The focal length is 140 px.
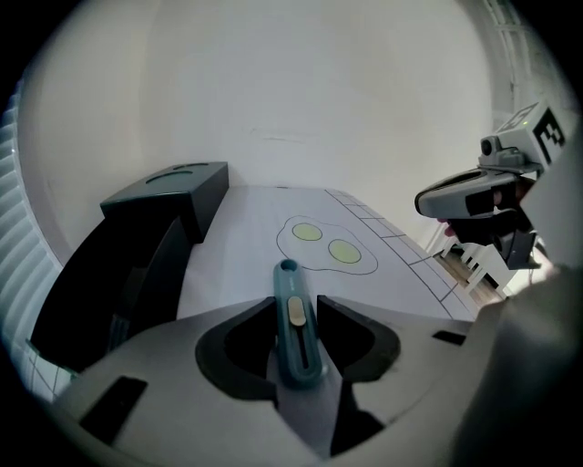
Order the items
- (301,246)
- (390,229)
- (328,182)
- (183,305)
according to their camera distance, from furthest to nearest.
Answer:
(328,182) → (390,229) → (301,246) → (183,305)

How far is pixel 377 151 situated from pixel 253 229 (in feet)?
1.535

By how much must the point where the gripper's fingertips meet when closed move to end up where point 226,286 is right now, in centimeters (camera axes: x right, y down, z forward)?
(-6.9, -0.3, 0.5)

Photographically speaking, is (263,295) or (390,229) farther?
(390,229)

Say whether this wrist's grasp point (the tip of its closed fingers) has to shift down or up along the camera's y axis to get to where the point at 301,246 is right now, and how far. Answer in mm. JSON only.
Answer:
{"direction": "up", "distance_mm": 34}

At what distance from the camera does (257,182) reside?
360 millimetres

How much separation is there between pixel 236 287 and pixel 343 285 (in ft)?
0.352

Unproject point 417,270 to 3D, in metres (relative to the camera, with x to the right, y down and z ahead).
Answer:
(0.188, 0.058, 0.161)

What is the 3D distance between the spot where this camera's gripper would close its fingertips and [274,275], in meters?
0.031

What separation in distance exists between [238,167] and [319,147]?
0.741 feet

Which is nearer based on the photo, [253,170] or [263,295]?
[263,295]

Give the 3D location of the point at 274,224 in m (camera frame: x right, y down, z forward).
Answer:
(-0.028, -0.011, 0.211)

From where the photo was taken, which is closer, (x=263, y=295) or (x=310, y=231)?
(x=263, y=295)

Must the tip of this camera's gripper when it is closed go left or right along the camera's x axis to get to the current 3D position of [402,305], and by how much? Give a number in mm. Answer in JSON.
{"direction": "right", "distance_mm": 111}

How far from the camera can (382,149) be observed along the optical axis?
14.79 inches

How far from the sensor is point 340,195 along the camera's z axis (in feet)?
1.265

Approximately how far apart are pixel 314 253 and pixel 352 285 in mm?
60

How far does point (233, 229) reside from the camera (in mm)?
187

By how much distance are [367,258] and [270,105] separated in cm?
38.4

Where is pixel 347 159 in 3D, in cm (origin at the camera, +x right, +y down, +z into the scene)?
(16.8, -22.3, 37.6)

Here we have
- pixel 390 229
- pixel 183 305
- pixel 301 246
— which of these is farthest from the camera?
pixel 390 229

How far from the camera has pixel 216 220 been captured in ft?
0.657

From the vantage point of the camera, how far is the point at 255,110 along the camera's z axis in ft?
0.849

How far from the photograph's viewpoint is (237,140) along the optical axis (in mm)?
288

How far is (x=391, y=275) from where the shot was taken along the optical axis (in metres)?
0.151

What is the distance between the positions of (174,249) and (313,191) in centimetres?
34.5

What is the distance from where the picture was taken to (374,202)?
1.601 feet
